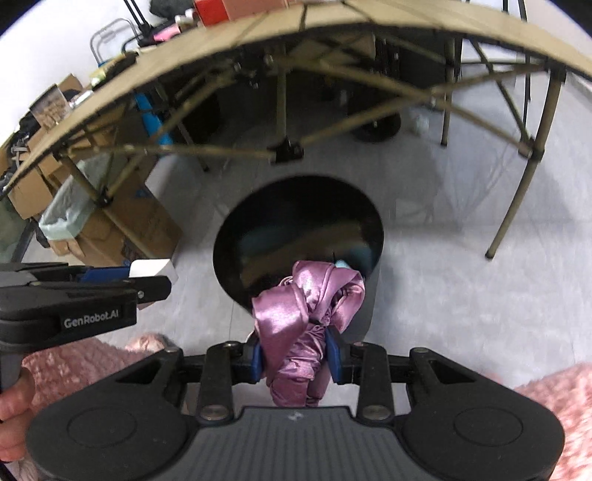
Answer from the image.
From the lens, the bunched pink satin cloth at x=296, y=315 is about 11.7 cm away.
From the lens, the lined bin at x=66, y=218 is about 41.7 cm away.
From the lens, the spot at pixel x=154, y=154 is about 104.5 cm away.
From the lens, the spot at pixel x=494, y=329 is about 45.6 cm away.
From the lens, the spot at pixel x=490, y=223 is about 57.6 cm away.
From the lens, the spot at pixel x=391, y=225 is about 63.8 cm away.
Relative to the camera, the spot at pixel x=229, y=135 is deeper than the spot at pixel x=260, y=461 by 98.1 cm.
